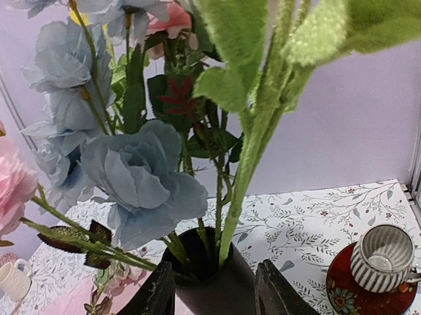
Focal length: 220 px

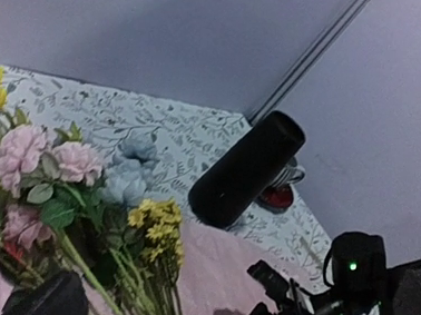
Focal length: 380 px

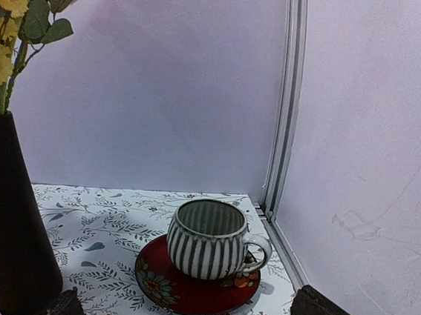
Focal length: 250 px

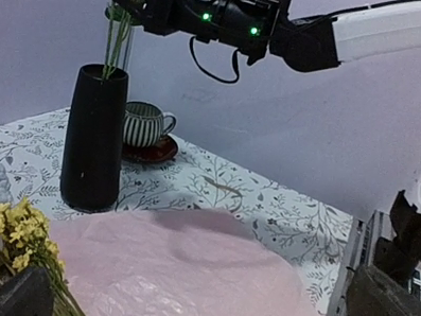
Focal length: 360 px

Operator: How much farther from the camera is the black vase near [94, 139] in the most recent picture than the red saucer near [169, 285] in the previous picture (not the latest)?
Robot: 20.3 cm
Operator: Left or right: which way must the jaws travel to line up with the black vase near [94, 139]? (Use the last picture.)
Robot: Left
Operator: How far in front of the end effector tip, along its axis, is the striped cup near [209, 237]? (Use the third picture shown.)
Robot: ~14.5 cm
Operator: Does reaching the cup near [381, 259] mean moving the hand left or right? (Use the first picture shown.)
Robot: Right
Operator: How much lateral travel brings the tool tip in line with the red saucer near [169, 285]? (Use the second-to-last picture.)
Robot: Left: 2.0 cm
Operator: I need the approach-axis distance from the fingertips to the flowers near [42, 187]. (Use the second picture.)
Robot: ~21.2 cm
